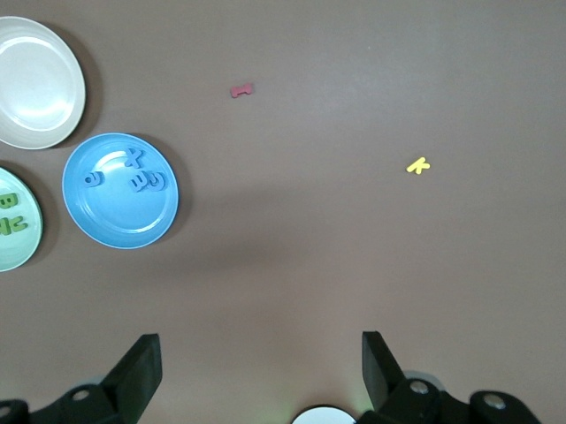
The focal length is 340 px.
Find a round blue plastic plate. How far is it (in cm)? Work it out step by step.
Pixel: (120, 192)
Edges: (77, 147), (163, 233)
Size in the image = sqrt((163 - 77)^2 + (233 - 147)^2) = 122 px
True size: about 19.7 cm
Depth = focal length * true size / size in the image = 340 * 19.7 / 122 = 54.9 cm
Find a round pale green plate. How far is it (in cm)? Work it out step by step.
Pixel: (20, 214)
Edges: (21, 181), (21, 264)
Size in the image = 264 - 181 = 83 px
True size: about 15.0 cm
Depth = focal length * true size / size in the image = 340 * 15.0 / 83 = 61.4 cm
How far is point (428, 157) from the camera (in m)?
0.563
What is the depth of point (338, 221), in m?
0.593
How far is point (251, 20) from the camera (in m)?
0.526
